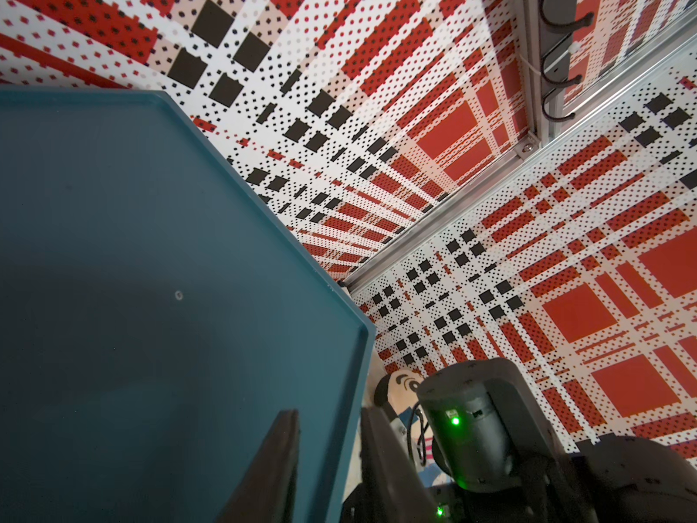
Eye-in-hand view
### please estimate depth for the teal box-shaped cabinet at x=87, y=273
9.5 cm

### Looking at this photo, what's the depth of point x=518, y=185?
56.0 cm

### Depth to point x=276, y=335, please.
14.1 cm

